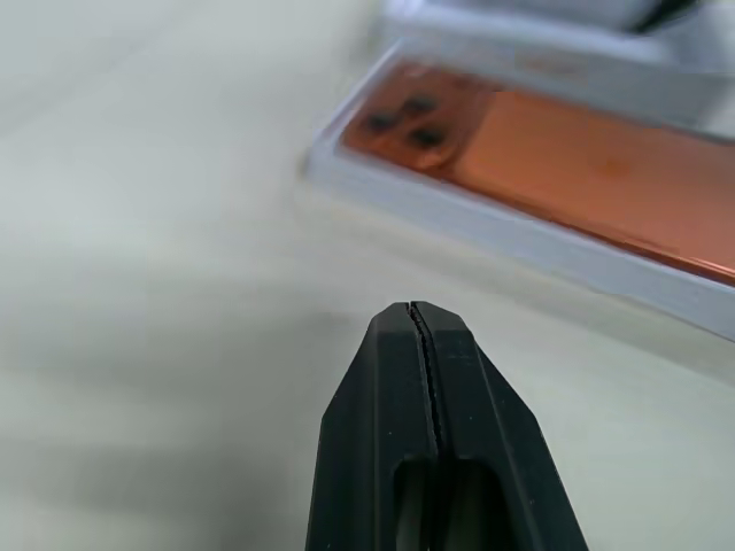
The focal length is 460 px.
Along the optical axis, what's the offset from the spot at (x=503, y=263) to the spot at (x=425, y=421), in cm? -9.9 cm
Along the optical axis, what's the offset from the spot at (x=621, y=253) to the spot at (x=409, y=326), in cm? -6.7 cm
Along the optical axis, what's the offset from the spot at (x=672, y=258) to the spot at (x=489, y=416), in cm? -7.8 cm
